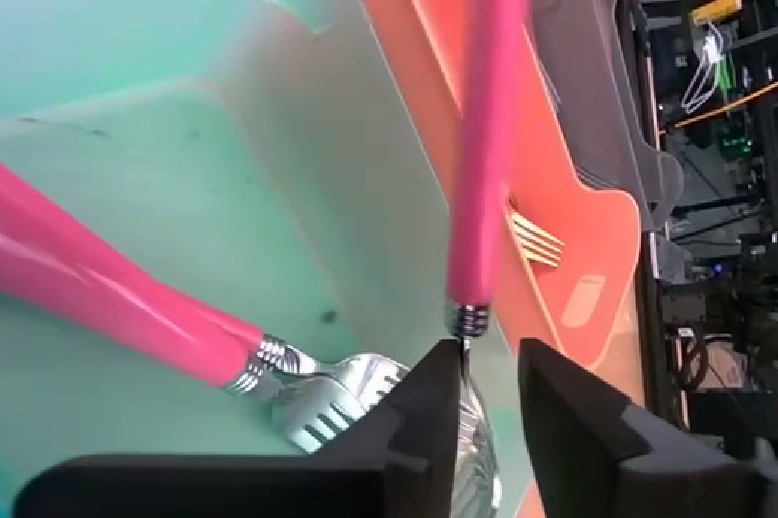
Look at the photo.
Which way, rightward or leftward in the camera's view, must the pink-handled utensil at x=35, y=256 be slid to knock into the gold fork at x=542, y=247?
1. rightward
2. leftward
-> 1.
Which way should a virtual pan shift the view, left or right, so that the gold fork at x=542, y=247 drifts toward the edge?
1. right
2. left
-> 2.
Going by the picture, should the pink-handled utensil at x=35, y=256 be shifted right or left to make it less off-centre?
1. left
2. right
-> 2.
